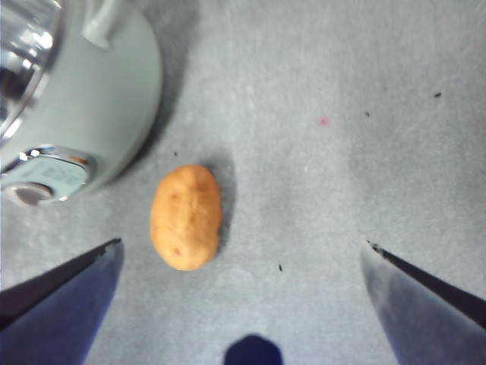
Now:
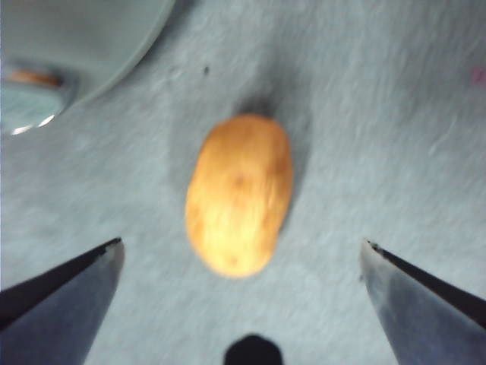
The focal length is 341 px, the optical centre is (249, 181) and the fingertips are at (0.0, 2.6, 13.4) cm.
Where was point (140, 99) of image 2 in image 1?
[140, 178]
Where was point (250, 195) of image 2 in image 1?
[180, 203]
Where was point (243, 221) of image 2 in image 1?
[177, 220]
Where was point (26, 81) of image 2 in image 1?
[66, 160]
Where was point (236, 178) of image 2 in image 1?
[172, 195]
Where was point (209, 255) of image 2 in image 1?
[162, 250]
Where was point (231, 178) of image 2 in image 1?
[170, 195]
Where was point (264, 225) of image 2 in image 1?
[192, 222]
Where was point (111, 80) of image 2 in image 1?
[117, 163]
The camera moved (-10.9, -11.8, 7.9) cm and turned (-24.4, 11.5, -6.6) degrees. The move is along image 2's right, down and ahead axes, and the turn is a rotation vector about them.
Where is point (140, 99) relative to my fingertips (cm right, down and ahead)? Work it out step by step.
In image 1: (140, 178)
Lens distortion: small
Corrected for the turn = (140, 178) rotated by (24.4, -11.5, 6.6) degrees = (50, -7)
Parallax in y = -7 - 99 = -106 px
Pixels from centre = -7 - 181 = -188 px
Depth = (focal length * move down - pixels from centre * move ahead) / parallax = (341 * (-11.8) - (-188) * 7.9) / (-106) = (-4023.8 - (-1485.2)) / (-106) = -2538.6 / (-106) = 23.9 cm
Right of the camera = (x - centre x) * depth / focal length = (140 - 249) * 23.9 / 341 = -7.6 cm
Down from the camera = (y - centre y) * depth / focal length = (99 - 181) * 23.9 / 341 = -5.7 cm
Offset = (right, down, depth) - fingertips = (-7.6, -5.7, 23.9) - (0.0, 2.6, 13.4) = (-7.6, -8.3, 10.5) cm
Between the fingers? no
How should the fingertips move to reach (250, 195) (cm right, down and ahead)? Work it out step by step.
In image 1: (180, 203)
Lens distortion: small
Corrected for the turn = (180, 203) rotated by (24.4, -11.5, 6.6) degrees = (102, 34)
Parallax in y = 34 - 195 = -161 px
Pixels from centre = 34 - 181 = -147 px
Depth = (focal length * move down - pixels from centre * move ahead) / parallax = (341 * (-11.8) - (-147) * 7.9) / (-161) = (-4023.8 - (-1161.3)) / (-161) = -2862.5 / (-161) = 17.8 cm
Right of the camera = (x - centre x) * depth / focal length = (250 - 249) * 17.8 / 341 = 0.1 cm
Down from the camera = (y - centre y) * depth / focal length = (195 - 181) * 17.8 / 341 = 0.7 cm
Offset = (right, down, depth) - fingertips = (0.1, 0.7, 17.8) - (0.0, 2.6, 13.4) = (0.1, -1.9, 4.4) cm
Between the fingers? no
